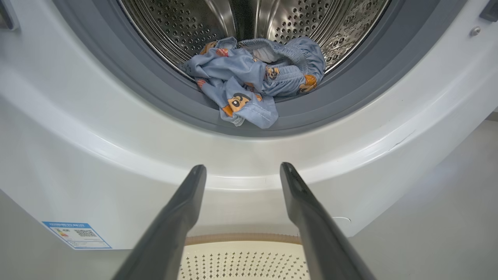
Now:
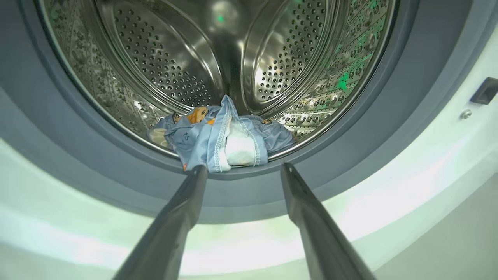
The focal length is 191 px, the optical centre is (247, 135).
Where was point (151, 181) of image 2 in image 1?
[181, 88]
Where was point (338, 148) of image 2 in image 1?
[354, 70]
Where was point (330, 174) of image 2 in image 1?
[345, 91]
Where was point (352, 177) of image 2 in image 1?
[366, 90]
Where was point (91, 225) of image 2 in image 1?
[127, 120]
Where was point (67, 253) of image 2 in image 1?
[102, 150]
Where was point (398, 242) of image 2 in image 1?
[402, 178]
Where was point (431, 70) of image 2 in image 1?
out of view
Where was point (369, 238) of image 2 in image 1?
[376, 165]
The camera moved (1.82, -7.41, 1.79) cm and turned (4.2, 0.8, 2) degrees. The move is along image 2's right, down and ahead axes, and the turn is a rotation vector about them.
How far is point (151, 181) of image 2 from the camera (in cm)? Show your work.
Same point in image 1: (181, 88)
Lens distortion: small
Without the rotation = (181, 88) rotated by (-4.2, -0.8, -2) degrees = (178, 105)
Shift in y = 105 - 181 = -76 px
Pixels from centre = 105 - 135 = -30 px
Depth = (focal length × move down - pixels from centre × move ahead) / shift = (191 × (-7.41) - (-30) × 1.79) / (-76) = (-1415.31 - (-53.7)) / (-76) = -1361.61 / (-76) = 17.9 cm
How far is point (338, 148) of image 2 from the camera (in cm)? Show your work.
Same point in image 1: (354, 70)
Lens distortion: small
Without the rotation = (354, 70) rotated by (-4.2, -0.8, -2) degrees = (346, 82)
Shift in y = 82 - 148 = -66 px
Pixels from centre = 82 - 135 = -53 px
Depth = (focal length × move down - pixels from centre × move ahead) / shift = (191 × (-7.41) - (-53) × 1.79) / (-66) = (-1415.31 - (-94.87)) / (-66) = -1320.44 / (-66) = 20.0 cm
